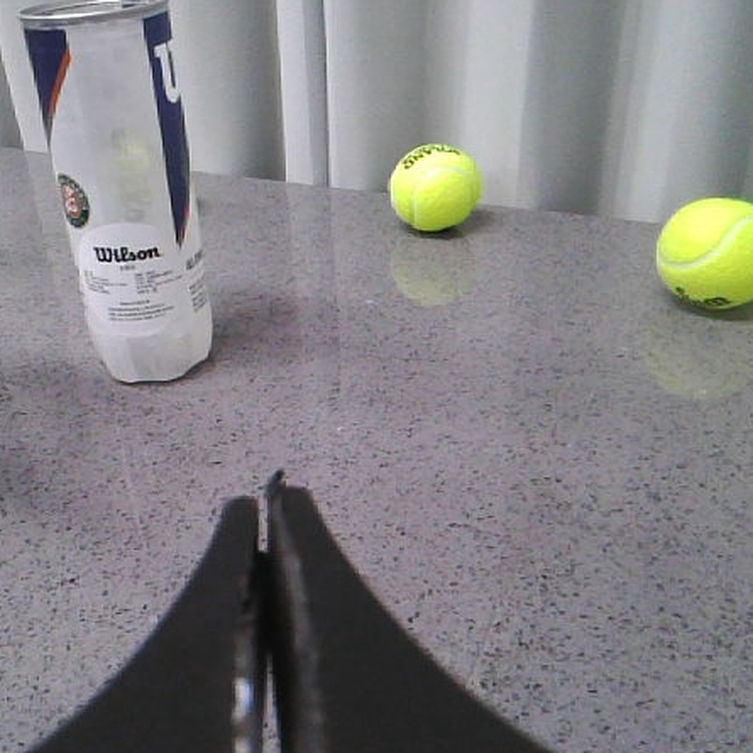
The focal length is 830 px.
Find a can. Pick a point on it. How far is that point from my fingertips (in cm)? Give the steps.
Where the fingertips would meet: at (275, 556), depth ~ 11.7 cm
Can: at (98, 49), depth ~ 38.0 cm
Forward = object depth - fingertip depth = 38.0 - 11.7 = 26.3 cm
Right of the fingertips ~ -7.3 cm
Down from the fingertips ~ -15.8 cm
Distance = sqrt(forward**2 + right**2 + down**2) = sqrt(26.3**2 + (-7.3)**2 + (-15.8)**2) = 31.5 cm
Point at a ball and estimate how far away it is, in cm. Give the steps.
Pixel: (720, 246)
Edges: (720, 198), (720, 308)
Size in the image = 308 - 198 = 110 px
Physical size ~ 6.5 cm
Depth = focal length * physical size / size in the image = 830 * 6.5 / 110 = 49.0 cm
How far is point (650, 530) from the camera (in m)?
0.358
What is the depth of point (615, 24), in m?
0.611
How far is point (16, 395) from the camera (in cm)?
49.4
